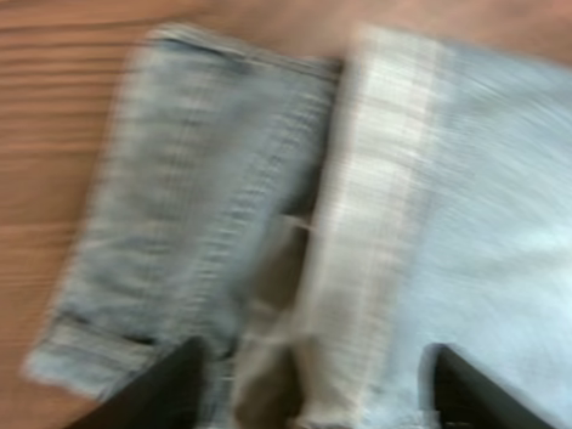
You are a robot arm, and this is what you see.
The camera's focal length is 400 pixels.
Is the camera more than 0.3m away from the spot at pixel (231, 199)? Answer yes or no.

no

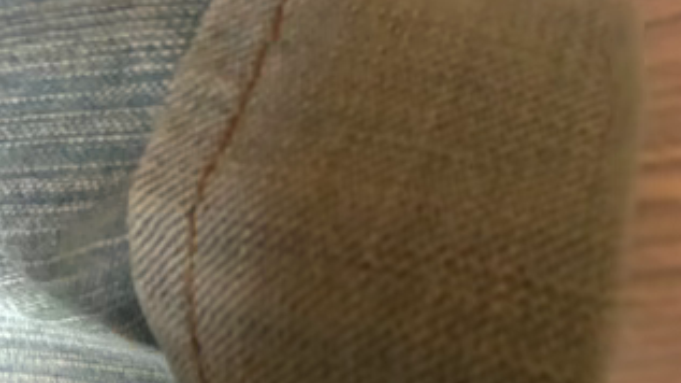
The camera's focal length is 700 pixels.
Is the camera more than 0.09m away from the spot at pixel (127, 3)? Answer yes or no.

yes

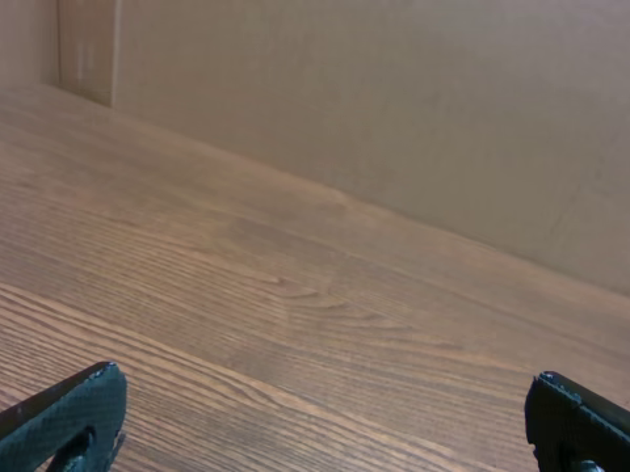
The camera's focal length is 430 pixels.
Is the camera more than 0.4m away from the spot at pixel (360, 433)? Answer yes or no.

no

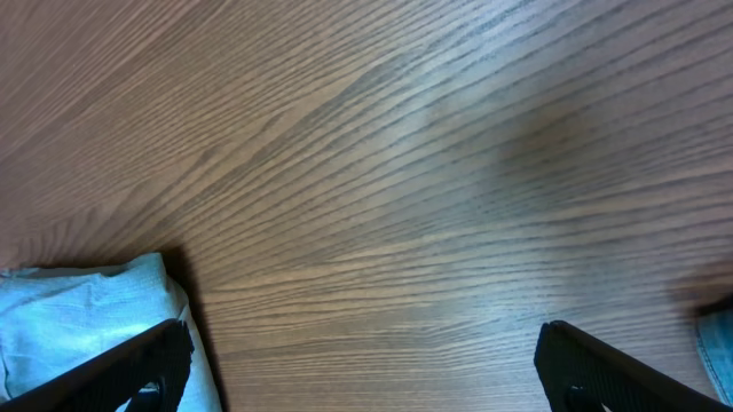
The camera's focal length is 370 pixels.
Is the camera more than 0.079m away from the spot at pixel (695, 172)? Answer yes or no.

yes

